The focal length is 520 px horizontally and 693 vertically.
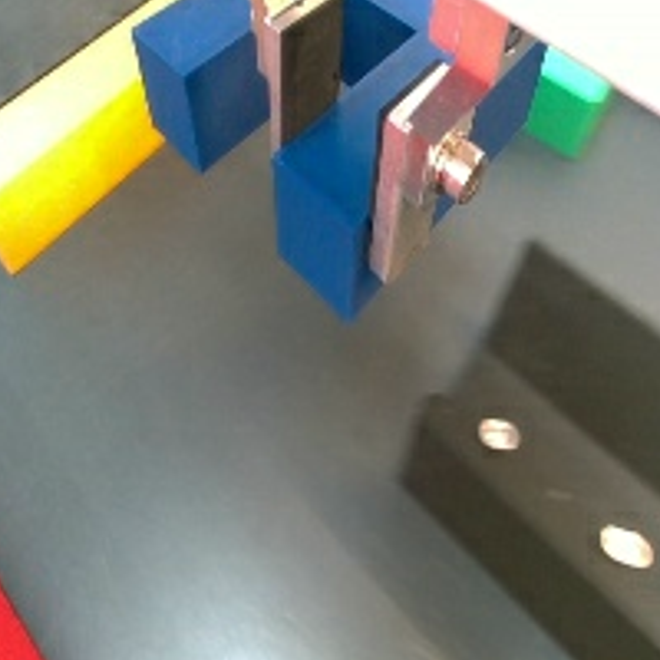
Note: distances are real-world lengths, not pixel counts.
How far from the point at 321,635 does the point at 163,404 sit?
0.313ft

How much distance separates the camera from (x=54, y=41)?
0.985ft

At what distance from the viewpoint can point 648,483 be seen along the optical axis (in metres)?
0.20

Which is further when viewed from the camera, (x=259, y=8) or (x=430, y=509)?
(x=430, y=509)

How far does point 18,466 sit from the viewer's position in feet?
0.68

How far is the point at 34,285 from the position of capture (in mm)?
244

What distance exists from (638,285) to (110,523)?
0.24 metres

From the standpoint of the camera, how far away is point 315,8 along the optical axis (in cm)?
13.6

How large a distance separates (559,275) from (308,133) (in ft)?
0.37

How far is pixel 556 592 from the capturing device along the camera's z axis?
0.16 m

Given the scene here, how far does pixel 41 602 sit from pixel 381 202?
0.16 metres

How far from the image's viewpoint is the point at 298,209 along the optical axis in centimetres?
15.1

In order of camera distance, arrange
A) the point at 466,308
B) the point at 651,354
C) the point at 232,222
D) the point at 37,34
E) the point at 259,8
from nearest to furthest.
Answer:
1. the point at 259,8
2. the point at 651,354
3. the point at 466,308
4. the point at 232,222
5. the point at 37,34

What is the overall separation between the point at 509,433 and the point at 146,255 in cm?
17.7

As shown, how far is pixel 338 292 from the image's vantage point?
0.508 ft

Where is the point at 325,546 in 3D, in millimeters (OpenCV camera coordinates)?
(-2, 61, 196)

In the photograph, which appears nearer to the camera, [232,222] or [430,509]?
[430,509]

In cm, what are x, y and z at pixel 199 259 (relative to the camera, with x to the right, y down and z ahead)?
(-6.4, -2.6, 25.1)

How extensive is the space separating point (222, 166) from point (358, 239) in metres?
0.16

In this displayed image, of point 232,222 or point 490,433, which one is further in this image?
point 232,222

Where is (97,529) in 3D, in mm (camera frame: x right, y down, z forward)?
(-90, 58, 197)

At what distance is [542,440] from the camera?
206 millimetres

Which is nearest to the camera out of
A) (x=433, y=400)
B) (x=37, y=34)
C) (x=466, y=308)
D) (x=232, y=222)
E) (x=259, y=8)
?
(x=259, y=8)
